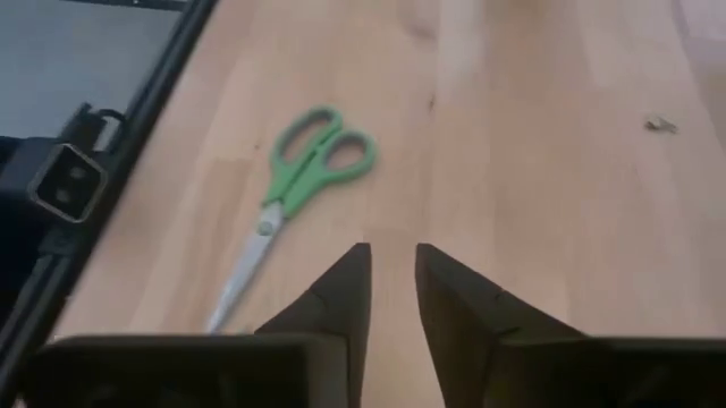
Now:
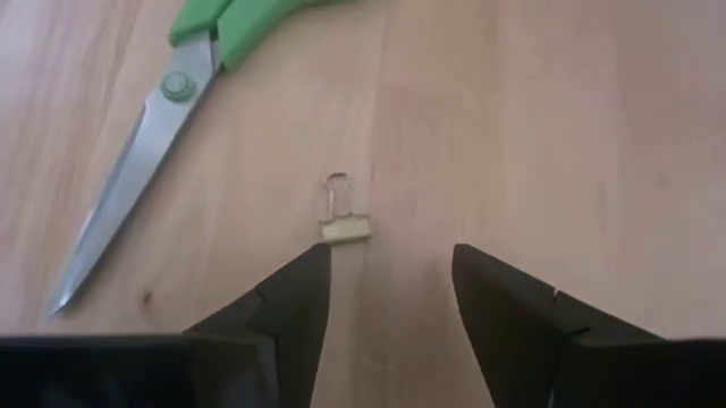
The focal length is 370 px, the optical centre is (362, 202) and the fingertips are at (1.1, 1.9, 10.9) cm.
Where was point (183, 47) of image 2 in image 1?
[267, 209]
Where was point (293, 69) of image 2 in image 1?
[320, 219]
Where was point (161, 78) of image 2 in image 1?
[255, 226]
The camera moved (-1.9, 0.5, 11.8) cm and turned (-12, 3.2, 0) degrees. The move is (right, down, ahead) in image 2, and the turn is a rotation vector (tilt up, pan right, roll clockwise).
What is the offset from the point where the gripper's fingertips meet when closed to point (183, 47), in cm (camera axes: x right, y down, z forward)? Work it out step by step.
Match in image 1: (267, 209)
Lens distortion: small
Without the rotation = (267, 209) rotated by (12, -3.2, 0) degrees = (243, 130)
Disparity in y = 130 - 47 = 83 px
Pixels from centre = 130 - 202 = -72 px
Depth = (focal length * move down - pixels from centre * move ahead) / disparity = (370 * 0.5 - (-72) * 11.8) / 83 = (185 - (-849.6)) / 83 = 1034.6 / 83 = 12.5 cm
Right of the camera = (x - centre x) * depth / focal length = (183 - 362) * 12.5 / 370 = -6.0 cm
Down from the camera = (y - centre y) * depth / focal length = (47 - 202) * 12.5 / 370 = -5.2 cm
From the fingertips = (right, down, depth) - fingertips = (-6.0, -5.2, 12.5) - (1.1, 1.9, 10.9) = (-7.1, -7.1, 1.6) cm
Between the fingers? no
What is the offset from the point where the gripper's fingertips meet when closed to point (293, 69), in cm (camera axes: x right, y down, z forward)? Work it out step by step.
Match in image 1: (320, 219)
Lens distortion: small
Without the rotation = (320, 219) rotated by (12, -3.2, 0) degrees = (298, 141)
Disparity in y = 141 - 69 = 72 px
Pixels from centre = 141 - 202 = -61 px
Depth = (focal length * move down - pixels from centre * move ahead) / disparity = (370 * 0.5 - (-61) * 11.8) / 72 = (185 - (-719.8)) / 72 = 904.8 / 72 = 12.6 cm
Right of the camera = (x - centre x) * depth / focal length = (293 - 362) * 12.6 / 370 = -2.3 cm
Down from the camera = (y - centre y) * depth / focal length = (69 - 202) * 12.6 / 370 = -4.5 cm
From the fingertips = (right, down, depth) - fingertips = (-2.3, -4.5, 12.6) - (1.1, 1.9, 10.9) = (-3.4, -6.4, 1.7) cm
Between the fingers? no
